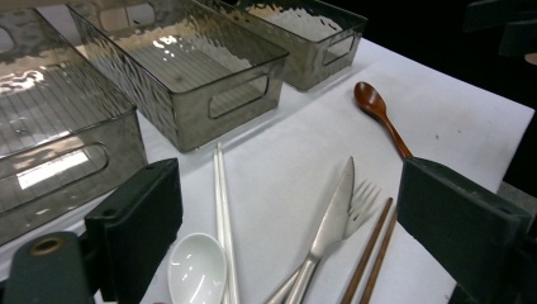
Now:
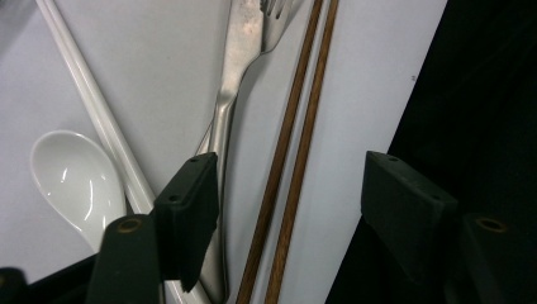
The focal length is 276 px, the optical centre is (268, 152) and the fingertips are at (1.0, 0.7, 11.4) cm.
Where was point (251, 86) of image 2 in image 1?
[327, 257]
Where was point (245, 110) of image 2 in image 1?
[319, 272]
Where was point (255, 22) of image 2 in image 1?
[342, 217]
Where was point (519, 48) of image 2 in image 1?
out of view
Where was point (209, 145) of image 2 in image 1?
[292, 285]
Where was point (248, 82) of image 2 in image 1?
[327, 254]
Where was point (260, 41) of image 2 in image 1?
[342, 229]
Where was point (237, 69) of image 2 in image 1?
[324, 241]
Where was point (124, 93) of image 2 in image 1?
[242, 227]
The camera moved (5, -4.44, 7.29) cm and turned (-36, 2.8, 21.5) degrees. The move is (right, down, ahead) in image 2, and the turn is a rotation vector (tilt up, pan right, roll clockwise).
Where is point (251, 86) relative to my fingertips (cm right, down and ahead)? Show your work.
In image 1: (327, 257)
Lens distortion: small
With the camera's turn undone = (327, 257) rotated by (36, -2.8, -21.5) degrees = (313, 55)
Parallax in x = 313 − 251 = 62 px
Pixels from centre = 313 − 268 = 45 px
Depth = (focal length × move right − pixels from centre × move ahead) ÷ parallax = (276 × 5 − 45 × 7.29) ÷ 62 = (1380 − 328.05) ÷ 62 = 1051.95 ÷ 62 = 17.0 cm
Right of the camera = (x − centre x) × depth ÷ focal length = (251 − 268) × 17.0 ÷ 276 = -1.0 cm
Down from the camera = (y − centre y) × depth ÷ focal length = (86 − 152) × 17.0 ÷ 276 = -4.1 cm
From the fingertips = (right, down, depth) − fingertips = (-1.0, -4.1, 17.0) − (1.0, 0.7, 11.4) = (-2.0, -4.8, 5.6) cm
If I closed now, would that point be between the fingertips? no
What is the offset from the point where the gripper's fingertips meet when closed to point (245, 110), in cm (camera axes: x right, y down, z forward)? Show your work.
In image 1: (319, 272)
Lens distortion: small
With the camera's turn undone = (319, 272) rotated by (36, -2.8, -21.5) degrees = (309, 71)
Parallax in x = 309 − 245 = 64 px
Pixels from centre = 309 − 268 = 41 px
Depth = (focal length × move right − pixels from centre × move ahead) ÷ parallax = (276 × 5 − 41 × 7.29) ÷ 64 = (1380 − 298.89) ÷ 64 = 1081.11 ÷ 64 = 16.9 cm
Right of the camera = (x − centre x) × depth ÷ focal length = (245 − 268) × 16.9 ÷ 276 = -1.4 cm
Down from the camera = (y − centre y) × depth ÷ focal length = (110 − 152) × 16.9 ÷ 276 = -2.6 cm
From the fingertips = (right, down, depth) − fingertips = (-1.4, -2.6, 16.9) − (1.0, 0.7, 11.4) = (-2.4, -3.3, 5.5) cm
If I closed now, would that point be between the fingertips? no
